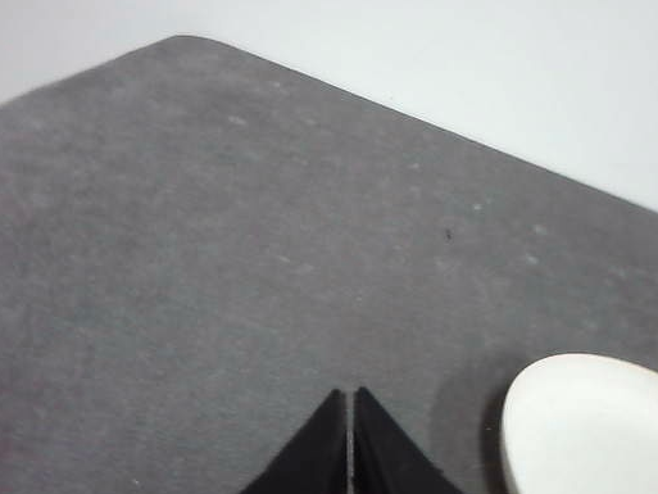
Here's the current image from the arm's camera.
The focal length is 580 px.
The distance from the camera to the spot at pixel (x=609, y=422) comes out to 0.332 meters.
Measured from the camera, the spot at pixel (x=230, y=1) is 0.692 meters away.
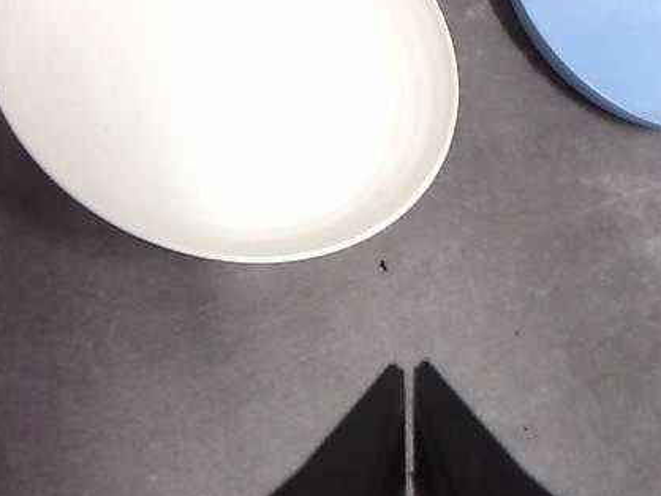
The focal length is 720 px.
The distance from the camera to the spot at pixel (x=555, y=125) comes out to 0.388 meters.
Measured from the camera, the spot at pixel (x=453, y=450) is 0.090 meters away.
